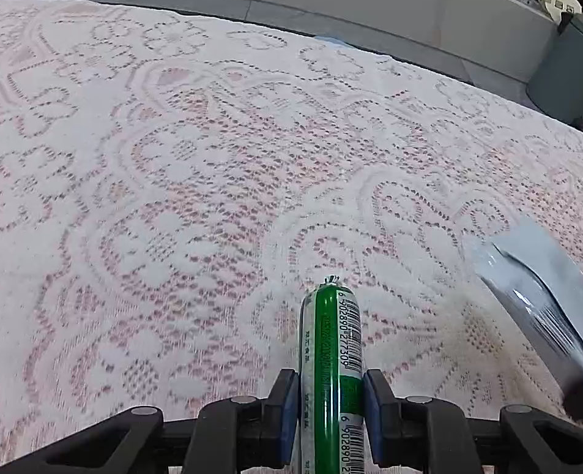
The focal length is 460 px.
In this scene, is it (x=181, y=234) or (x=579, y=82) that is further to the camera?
(x=579, y=82)

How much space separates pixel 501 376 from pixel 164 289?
0.176 meters

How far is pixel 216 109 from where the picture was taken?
0.297 meters

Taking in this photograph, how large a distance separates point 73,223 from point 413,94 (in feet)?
0.972

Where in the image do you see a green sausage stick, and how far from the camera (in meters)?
(332,390), 0.139 meters

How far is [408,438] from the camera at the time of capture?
9.6cm

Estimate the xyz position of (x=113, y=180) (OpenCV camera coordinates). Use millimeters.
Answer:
(-99, -32, 241)

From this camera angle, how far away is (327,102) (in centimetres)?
33.6

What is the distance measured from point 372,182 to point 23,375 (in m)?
0.225

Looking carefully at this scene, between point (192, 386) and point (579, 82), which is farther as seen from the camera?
point (579, 82)

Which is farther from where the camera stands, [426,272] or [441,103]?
[441,103]

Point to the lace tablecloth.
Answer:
(101, 181)

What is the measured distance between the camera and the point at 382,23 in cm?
143.4

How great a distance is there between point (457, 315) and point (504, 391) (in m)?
0.049

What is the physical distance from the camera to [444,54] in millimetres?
1494

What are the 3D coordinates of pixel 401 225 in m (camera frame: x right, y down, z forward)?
(0.065, -0.007, 0.269)

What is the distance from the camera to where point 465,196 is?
303 millimetres

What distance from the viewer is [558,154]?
393mm

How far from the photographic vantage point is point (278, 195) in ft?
0.857
